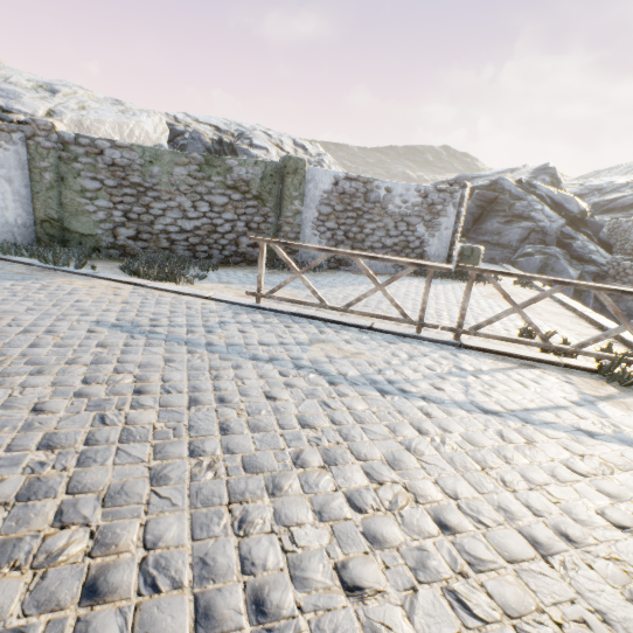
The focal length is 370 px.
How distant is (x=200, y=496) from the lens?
2.36 meters

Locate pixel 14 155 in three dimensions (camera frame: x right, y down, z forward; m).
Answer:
(-7.25, -3.85, 8.76)

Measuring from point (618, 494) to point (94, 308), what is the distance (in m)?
6.62

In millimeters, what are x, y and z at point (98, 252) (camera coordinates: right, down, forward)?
(-5822, -1696, 9773)

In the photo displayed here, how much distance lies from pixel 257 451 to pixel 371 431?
1.07m

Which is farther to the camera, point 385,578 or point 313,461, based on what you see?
point 313,461

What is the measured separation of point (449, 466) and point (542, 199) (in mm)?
22602

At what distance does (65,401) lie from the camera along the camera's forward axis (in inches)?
126

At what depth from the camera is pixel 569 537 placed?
2440 millimetres

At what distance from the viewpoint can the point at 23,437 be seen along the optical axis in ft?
8.83

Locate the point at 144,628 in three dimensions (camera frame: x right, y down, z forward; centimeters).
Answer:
(-76, 138, 160)

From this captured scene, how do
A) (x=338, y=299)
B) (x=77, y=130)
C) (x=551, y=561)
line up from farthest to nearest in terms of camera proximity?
(x=77, y=130), (x=338, y=299), (x=551, y=561)

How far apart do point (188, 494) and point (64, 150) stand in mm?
10025

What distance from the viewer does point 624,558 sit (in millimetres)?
2333

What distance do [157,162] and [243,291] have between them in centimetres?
475

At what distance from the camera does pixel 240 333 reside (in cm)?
543

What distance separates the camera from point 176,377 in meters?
3.88

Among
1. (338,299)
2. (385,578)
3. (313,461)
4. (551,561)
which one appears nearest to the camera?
(385,578)

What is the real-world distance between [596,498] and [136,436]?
3.54 meters

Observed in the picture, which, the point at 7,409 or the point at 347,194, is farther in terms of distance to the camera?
the point at 347,194

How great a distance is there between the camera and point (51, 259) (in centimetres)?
801

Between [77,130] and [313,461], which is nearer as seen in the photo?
[313,461]

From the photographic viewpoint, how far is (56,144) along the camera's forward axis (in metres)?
8.92
